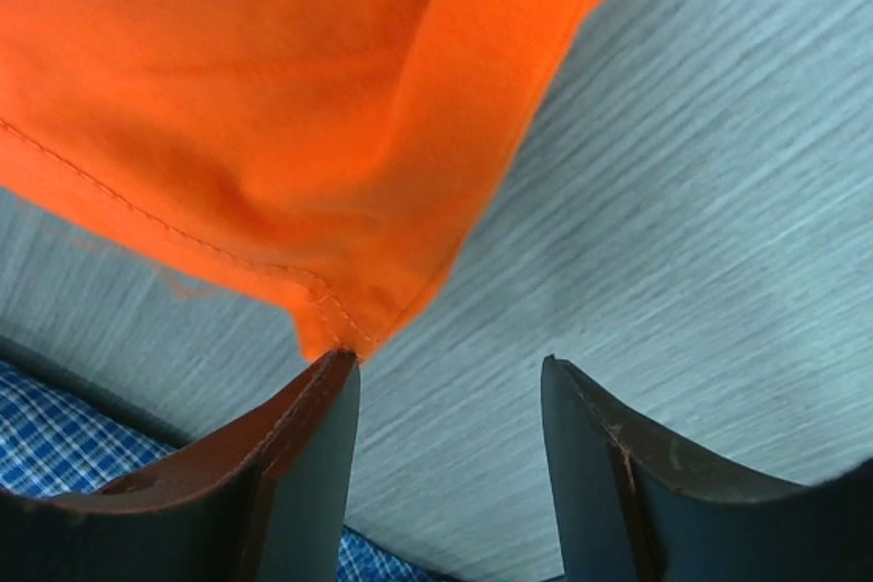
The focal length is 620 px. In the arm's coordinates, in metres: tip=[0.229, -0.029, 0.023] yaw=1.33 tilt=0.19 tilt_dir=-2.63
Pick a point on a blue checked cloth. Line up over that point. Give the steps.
Blue checked cloth: pixel (33, 440)
Going straight down, the gripper lands at: (456, 322)
Error right in the image ≈ -0.120 m
Error up in the image ≈ -0.037 m
Image right, in the arm's axes = (cos(yaw), sin(yaw)) = (cos(1.33), sin(1.33)) = (0.238, 0.971)
Image up, in the arm's axes = (-sin(yaw), cos(yaw)) = (-0.971, 0.238)
Move = error right × image right + error up × image up = -0.120 × (0.238, 0.971) + (-0.037) × (-0.971, 0.238) = (0.007, -0.125) m
Goal = tip + move = (0.229, -0.029) + (0.007, -0.125) = (0.236, -0.154) m
Length of the move = √(0.007² + (-0.125)²) = 0.125 m
Lined up before the move (within 0.02 m)? 0.125 ≥ 0.02, so no
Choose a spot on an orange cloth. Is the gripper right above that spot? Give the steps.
Orange cloth: pixel (278, 102)
Going straight down, the gripper lands at: (456, 322)
Error right in the image ≈ -0.035 m
Error up in the image ≈ 0.062 m
Image right, in the arm's axes = (cos(yaw), sin(yaw)) = (cos(1.33), sin(1.33)) = (0.238, 0.971)
Image up, in the arm's axes = (-sin(yaw), cos(yaw)) = (-0.971, 0.238)
Move = error right × image right + error up × image up = -0.035 × (0.238, 0.971) + 0.062 × (-0.971, 0.238) = (-0.069, -0.019) m
Goal = tip + move = (0.229, -0.029) + (-0.069, -0.019) = (0.160, -0.048) m
Length of the move = √((-0.069)² + (-0.019)²) = 0.072 m
Lined up (within 0.02 m)? 0.072 ≥ 0.02, so no
